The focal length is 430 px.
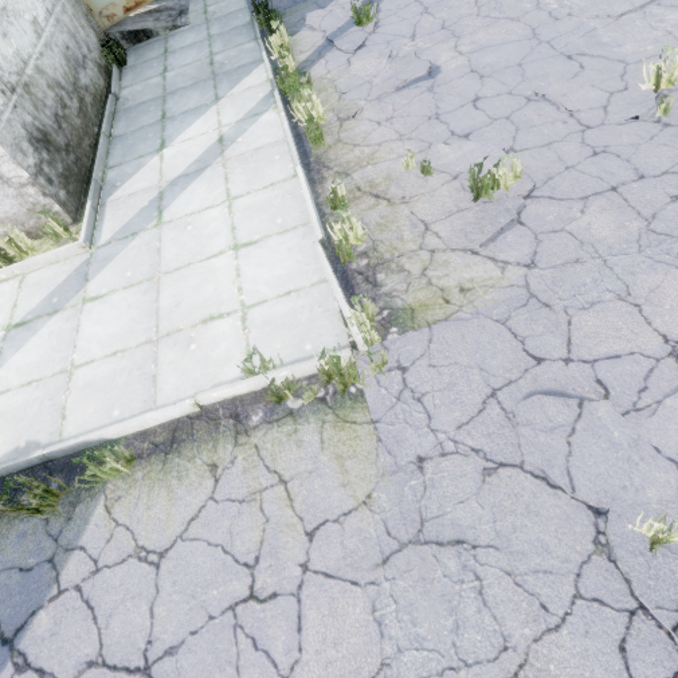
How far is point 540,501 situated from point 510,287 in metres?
1.93

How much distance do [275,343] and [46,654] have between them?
2943mm

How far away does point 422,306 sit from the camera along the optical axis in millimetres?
4092

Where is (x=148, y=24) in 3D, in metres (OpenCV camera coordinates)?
(-4.37, -7.25, 10.34)

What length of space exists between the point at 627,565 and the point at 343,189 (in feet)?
14.7

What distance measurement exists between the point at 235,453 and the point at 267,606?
1.22 metres

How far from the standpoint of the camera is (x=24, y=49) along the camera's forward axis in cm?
678

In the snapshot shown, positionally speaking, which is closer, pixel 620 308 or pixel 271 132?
pixel 620 308

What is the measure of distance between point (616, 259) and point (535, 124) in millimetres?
2346

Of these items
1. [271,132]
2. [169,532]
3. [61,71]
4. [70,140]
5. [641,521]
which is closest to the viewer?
[641,521]

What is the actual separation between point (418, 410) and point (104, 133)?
7.51 m

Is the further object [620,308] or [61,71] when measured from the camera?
[61,71]

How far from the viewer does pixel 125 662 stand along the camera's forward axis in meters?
3.02

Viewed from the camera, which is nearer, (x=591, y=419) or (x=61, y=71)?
(x=591, y=419)

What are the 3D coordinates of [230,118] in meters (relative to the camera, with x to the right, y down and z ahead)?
(-1.75, -3.58, 7.20)

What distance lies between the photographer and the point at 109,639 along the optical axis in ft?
10.3

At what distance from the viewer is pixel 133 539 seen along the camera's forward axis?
352cm

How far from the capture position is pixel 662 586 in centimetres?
243

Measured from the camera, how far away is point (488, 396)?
11.2 ft

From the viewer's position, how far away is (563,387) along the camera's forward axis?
10.8 feet

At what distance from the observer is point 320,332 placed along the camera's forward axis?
423 cm

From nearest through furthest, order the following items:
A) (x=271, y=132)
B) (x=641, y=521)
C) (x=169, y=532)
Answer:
(x=641, y=521) → (x=169, y=532) → (x=271, y=132)

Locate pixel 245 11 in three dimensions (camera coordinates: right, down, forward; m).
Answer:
(-2.07, -7.31, 9.90)
